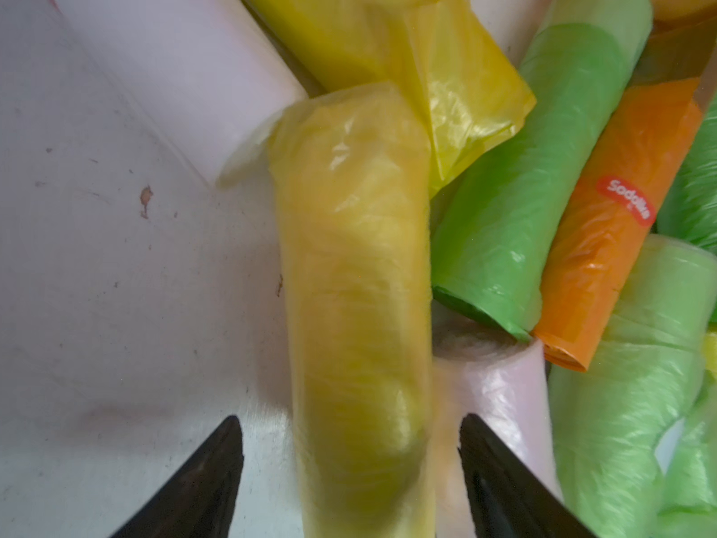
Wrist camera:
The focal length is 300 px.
### depth from camera for the surface at (667, 258)
147 mm

### Estimate how far from the lens the surface at (337, 251) is.
89 mm

### Can you see whether the surface at (218, 106) or the surface at (428, 410) is farther from the camera?
the surface at (428, 410)

### What's the z-distance of the surface at (45, 123) from the camera?
96 mm

### Could you estimate how far the surface at (244, 393) is from the camera?
124 mm

### How far away from the viewer does the surface at (556, 254) sit?
131 mm

